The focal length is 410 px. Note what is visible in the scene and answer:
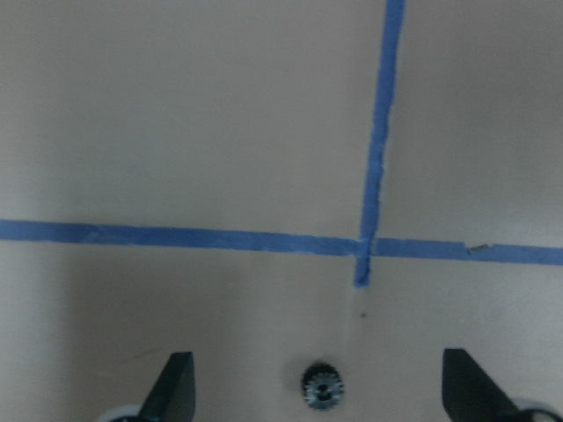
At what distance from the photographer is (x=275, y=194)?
0.210 m

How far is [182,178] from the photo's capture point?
20.4cm

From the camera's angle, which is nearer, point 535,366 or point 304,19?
point 304,19

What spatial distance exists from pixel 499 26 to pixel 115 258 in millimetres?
231

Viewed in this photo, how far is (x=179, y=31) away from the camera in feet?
0.647

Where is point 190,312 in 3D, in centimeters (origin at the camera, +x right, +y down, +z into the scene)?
(-4.8, 5.2, 21.2)

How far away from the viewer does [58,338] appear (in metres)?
0.206

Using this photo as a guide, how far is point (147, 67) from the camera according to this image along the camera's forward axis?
0.647 ft

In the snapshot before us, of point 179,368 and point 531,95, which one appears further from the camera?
point 531,95

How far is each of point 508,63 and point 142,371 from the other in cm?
25.1

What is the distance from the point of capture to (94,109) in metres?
0.197

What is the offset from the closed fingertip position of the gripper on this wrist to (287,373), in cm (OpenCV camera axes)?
(-1.1, 2.9, 6.0)

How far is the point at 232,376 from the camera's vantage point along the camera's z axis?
217 mm

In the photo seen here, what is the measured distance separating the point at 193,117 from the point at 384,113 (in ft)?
0.320

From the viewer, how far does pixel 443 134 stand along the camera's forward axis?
215 mm

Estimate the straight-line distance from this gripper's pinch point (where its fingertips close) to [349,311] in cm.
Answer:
6.4

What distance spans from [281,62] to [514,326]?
19.4 cm

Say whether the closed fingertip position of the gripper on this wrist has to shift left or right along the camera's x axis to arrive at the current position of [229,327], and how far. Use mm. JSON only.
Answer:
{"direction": "left", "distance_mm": 41}

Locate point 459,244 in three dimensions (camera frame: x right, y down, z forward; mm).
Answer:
(96, 18, 222)

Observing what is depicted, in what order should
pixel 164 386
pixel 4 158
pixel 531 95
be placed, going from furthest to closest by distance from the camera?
pixel 531 95, pixel 4 158, pixel 164 386

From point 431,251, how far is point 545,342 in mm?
90

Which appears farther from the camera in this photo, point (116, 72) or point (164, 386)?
point (116, 72)

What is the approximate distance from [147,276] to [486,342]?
189 mm

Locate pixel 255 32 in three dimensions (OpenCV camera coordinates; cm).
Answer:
(-1.4, -8.9, 20.1)

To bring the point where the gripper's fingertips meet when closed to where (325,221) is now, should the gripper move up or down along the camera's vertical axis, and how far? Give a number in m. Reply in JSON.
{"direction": "up", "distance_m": 0.053}

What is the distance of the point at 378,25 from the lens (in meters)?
0.206

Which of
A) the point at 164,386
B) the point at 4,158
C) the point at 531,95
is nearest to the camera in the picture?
the point at 164,386
